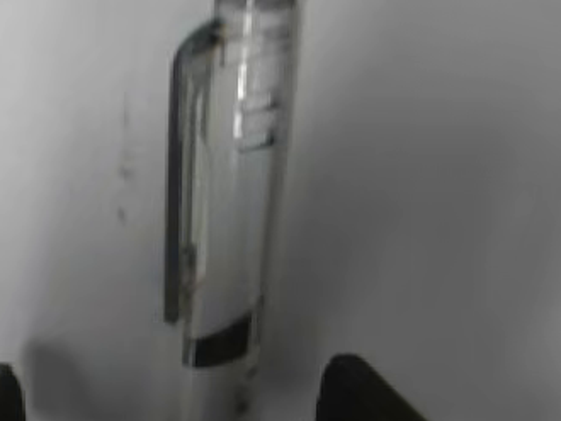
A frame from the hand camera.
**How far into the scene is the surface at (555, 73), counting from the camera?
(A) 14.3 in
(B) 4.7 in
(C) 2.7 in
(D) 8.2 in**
B

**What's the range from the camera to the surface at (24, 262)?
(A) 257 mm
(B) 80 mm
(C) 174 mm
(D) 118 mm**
D

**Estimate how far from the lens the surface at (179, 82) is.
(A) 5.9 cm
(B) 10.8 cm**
B

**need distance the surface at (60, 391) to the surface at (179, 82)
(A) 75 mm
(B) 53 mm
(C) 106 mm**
B

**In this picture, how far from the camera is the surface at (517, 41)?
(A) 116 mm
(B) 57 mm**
A

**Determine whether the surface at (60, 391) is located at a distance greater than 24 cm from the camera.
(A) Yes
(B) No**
B

